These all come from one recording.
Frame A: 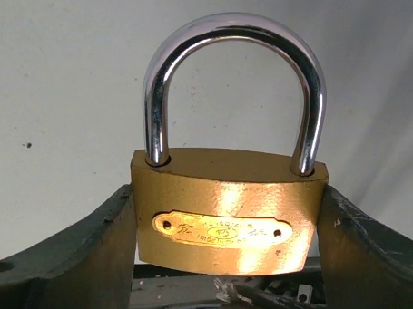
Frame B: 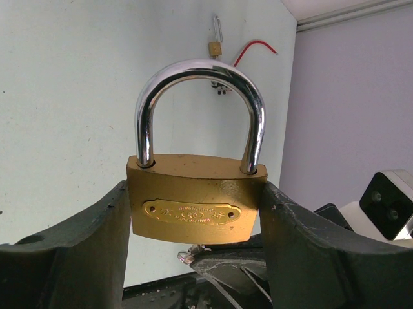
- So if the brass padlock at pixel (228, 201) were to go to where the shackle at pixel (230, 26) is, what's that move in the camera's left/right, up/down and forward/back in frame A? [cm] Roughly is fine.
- 0 cm right / 5 cm up / 3 cm back
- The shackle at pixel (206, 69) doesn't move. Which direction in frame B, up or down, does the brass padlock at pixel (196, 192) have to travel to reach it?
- up
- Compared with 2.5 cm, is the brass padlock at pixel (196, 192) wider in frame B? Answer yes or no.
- yes
